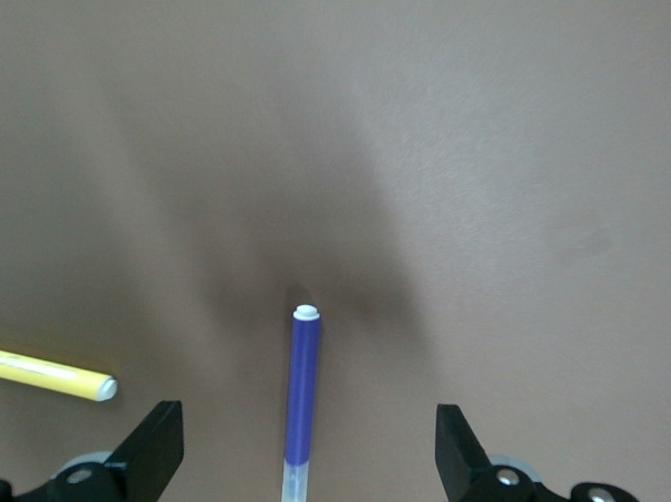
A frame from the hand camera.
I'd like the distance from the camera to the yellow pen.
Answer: 264 mm
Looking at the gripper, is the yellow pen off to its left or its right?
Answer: left
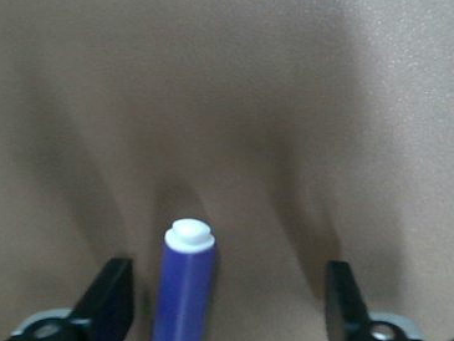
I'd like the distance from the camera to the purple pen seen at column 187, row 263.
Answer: 145 mm
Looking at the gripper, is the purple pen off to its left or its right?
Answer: left
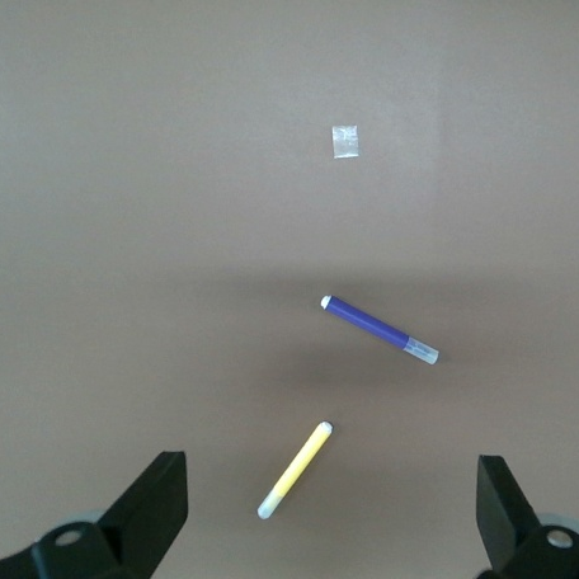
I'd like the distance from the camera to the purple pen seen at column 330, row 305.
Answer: 503 mm
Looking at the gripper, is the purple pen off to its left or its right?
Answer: left
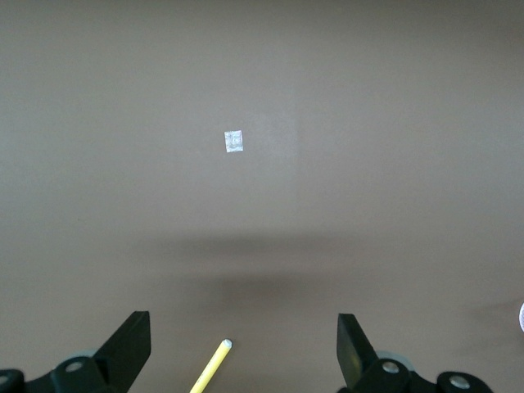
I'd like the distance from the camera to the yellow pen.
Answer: 467 mm
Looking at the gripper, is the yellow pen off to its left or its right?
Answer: left
